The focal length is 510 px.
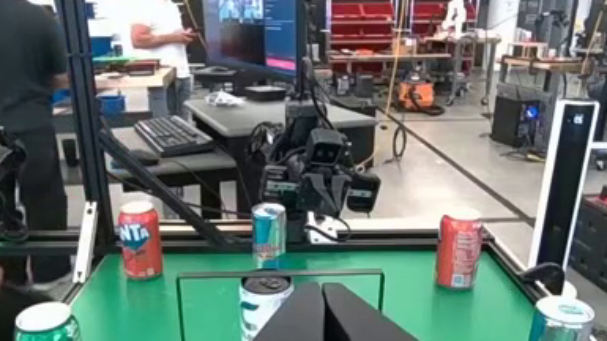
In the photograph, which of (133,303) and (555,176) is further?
(555,176)

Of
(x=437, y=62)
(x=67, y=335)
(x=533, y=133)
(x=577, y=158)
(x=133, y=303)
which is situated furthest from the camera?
(x=437, y=62)

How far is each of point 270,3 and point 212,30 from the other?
0.461m

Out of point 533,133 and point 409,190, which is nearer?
point 409,190

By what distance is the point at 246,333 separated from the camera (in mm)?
517

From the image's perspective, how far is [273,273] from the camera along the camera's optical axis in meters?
0.511

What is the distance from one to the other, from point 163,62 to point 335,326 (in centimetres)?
287.5

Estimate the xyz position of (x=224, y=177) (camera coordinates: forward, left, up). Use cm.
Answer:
(131.7, 20.4, -2.0)

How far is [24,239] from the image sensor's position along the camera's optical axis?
94.0 cm

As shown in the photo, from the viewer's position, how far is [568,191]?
2330 mm

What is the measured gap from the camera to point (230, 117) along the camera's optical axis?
4.827 ft

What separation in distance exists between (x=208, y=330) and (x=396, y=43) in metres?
4.715

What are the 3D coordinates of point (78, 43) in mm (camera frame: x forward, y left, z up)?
(824, 364, 204)

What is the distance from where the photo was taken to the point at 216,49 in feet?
5.688

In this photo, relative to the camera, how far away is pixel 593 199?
8.386 feet

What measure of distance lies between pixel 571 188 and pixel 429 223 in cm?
159.1

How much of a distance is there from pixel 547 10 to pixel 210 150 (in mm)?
4617

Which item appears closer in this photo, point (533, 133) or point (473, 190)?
point (473, 190)

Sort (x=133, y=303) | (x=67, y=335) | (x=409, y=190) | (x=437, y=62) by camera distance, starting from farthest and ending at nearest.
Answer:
(x=437, y=62) → (x=409, y=190) → (x=133, y=303) → (x=67, y=335)

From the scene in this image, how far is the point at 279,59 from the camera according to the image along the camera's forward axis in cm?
135.4

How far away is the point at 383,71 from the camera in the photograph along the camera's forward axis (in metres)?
5.435

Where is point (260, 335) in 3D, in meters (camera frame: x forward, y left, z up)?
(0.077, 0.007, -0.025)

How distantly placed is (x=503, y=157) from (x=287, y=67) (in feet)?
12.548
